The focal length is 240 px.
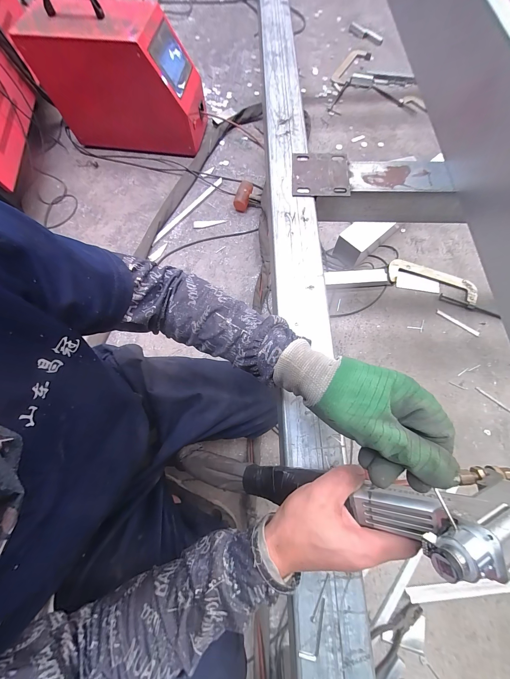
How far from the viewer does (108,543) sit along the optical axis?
35.7cm

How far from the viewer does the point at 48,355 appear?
215 millimetres

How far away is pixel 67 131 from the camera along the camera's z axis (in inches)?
46.76

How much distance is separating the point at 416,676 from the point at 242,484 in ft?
2.616

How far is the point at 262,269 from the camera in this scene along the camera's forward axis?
3.026 feet

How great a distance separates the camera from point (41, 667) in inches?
7.97

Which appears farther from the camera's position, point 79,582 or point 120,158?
point 120,158

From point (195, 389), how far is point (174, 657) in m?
0.331

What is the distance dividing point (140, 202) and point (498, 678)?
6.170 ft

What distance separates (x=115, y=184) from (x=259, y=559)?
1.458 m

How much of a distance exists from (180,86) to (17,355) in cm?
130.6

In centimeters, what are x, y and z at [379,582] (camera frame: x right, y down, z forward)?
(32.9, 64.4, 64.4)

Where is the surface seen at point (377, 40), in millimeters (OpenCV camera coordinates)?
(874, -2143, 1741)

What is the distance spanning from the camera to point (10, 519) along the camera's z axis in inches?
5.07

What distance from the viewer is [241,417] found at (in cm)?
50.7

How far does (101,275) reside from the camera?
23.0cm

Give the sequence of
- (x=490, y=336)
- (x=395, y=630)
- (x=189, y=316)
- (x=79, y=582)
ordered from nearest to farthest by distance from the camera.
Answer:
(x=189, y=316), (x=79, y=582), (x=395, y=630), (x=490, y=336)

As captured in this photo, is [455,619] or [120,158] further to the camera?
[120,158]

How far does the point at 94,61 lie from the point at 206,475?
154.2 cm

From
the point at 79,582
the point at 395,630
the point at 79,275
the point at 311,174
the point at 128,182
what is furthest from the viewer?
the point at 128,182

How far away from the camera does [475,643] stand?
0.603m

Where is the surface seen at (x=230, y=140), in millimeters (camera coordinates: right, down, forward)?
(-121, -985, 1204)

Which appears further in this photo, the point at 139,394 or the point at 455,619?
the point at 455,619
